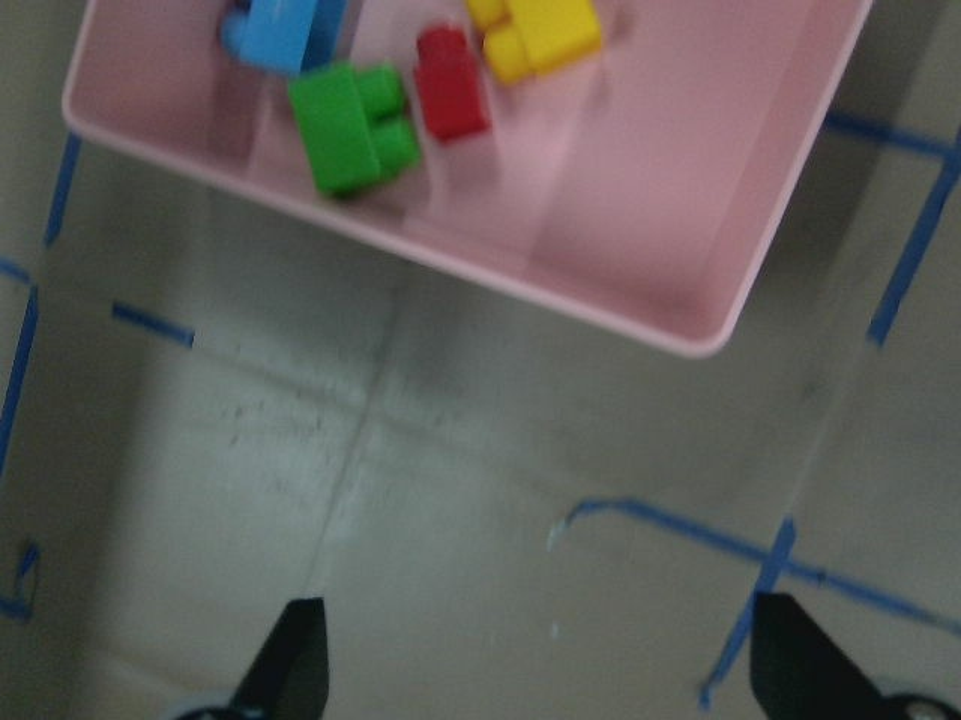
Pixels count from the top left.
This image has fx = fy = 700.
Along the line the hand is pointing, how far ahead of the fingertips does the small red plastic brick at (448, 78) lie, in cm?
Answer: About 22.0 cm, forward only.
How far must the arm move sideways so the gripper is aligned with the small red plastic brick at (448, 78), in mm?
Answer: 31 mm to the left, approximately.
